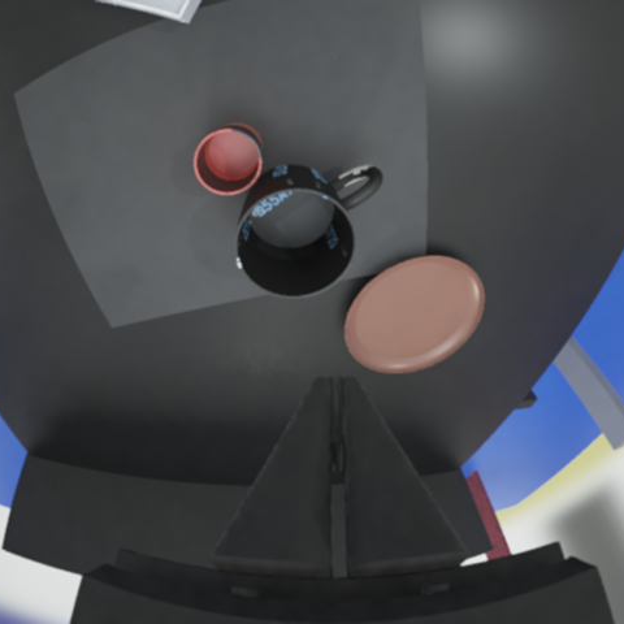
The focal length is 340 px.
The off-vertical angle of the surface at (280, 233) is 90 degrees.
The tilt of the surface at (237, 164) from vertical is 90 degrees.
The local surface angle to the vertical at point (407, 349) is 90 degrees.
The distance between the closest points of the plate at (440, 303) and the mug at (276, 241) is 0.067 metres.
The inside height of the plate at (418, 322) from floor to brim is 0.012 metres.
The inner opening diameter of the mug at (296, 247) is 0.084 metres.
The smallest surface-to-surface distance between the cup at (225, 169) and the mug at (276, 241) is 0.006 metres.
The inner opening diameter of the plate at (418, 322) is 0.174 metres.
